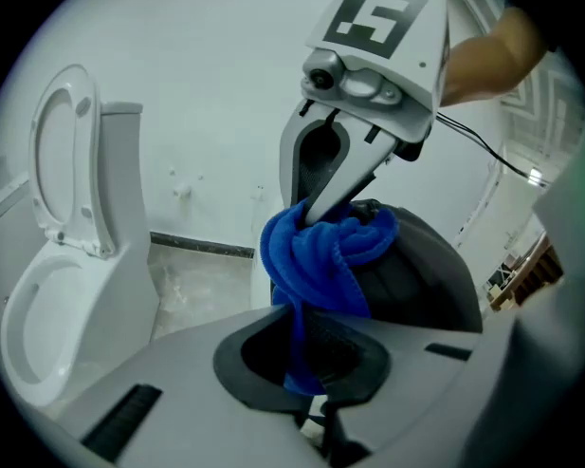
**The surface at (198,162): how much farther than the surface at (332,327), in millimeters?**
476

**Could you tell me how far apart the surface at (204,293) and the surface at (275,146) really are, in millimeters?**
790

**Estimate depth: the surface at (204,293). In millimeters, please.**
634

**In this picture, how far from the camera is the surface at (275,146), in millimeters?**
578

